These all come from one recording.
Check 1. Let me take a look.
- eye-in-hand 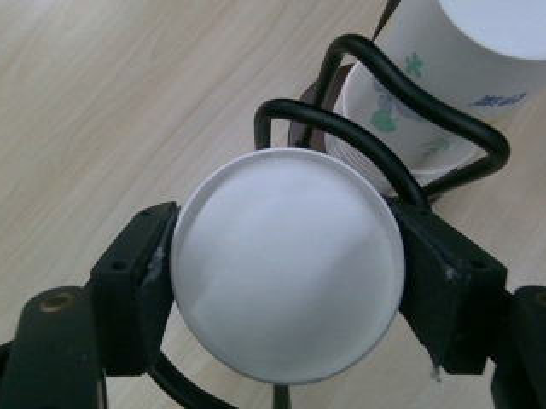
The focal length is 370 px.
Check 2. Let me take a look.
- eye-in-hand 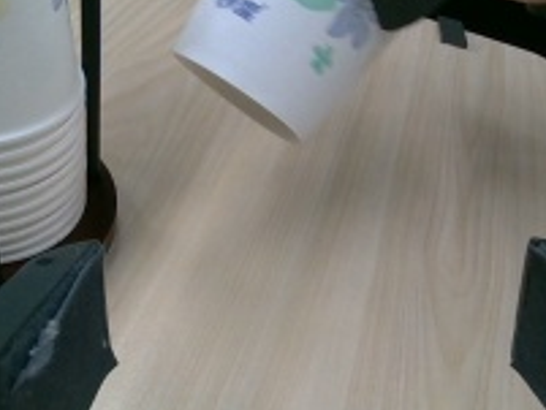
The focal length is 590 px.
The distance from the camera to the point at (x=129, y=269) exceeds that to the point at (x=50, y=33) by 0.057 m.
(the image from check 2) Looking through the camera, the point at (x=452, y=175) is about 0.325 m away.
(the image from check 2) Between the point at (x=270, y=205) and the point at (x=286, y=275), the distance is 0.043 m.
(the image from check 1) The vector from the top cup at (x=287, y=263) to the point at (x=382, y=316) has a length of 0.023 m.
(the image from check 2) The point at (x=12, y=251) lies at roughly 0.193 m from the camera.
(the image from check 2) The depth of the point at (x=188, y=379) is 0.193 m.
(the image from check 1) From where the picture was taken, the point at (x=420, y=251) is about 0.084 m away.
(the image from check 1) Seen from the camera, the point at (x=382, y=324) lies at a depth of 0.081 m.
